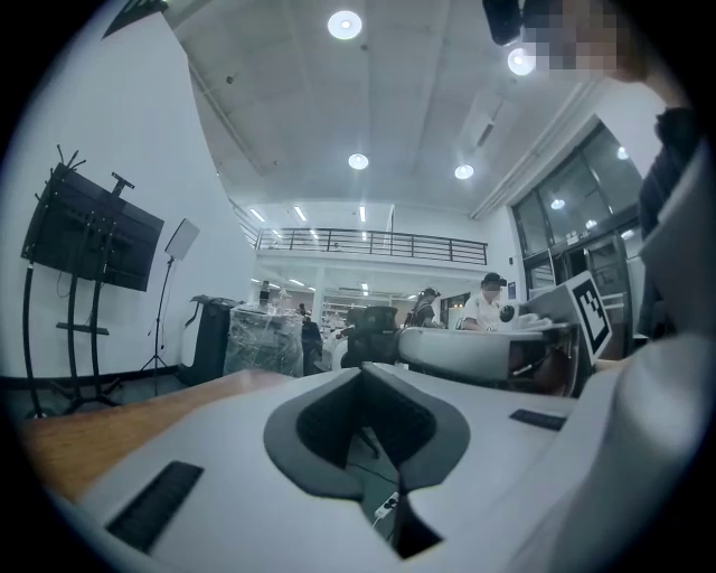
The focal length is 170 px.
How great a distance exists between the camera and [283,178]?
5.046m

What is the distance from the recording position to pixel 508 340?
77 mm

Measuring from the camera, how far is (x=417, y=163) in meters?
4.148

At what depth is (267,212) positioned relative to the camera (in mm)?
6667

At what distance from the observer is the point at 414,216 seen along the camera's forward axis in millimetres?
5316

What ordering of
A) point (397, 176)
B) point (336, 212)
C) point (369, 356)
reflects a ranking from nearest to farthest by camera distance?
point (369, 356), point (397, 176), point (336, 212)

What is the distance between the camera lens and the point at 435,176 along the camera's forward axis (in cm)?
437.5

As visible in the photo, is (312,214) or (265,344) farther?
(312,214)

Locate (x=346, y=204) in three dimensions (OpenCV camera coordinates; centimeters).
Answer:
(-50.6, -313.1, 615.8)

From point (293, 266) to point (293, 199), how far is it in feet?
8.904

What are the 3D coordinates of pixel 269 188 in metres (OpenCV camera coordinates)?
(-3.369, -3.610, 5.378)

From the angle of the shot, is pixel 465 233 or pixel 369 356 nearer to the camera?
pixel 369 356

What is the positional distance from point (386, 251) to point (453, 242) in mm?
2260

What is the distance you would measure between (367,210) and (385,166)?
192.9 centimetres

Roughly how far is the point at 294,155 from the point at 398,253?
176.09 inches

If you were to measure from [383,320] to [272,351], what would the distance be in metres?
0.928

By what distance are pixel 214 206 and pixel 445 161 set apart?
17.951 ft

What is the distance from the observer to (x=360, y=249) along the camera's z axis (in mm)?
5007

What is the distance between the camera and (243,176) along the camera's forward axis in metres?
4.837

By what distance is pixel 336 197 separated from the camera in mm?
5450

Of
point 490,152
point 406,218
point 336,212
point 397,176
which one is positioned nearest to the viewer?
point 490,152

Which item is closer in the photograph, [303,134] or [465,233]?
[303,134]

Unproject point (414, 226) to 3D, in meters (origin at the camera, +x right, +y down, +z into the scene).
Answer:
(1.803, -1.916, 5.225)
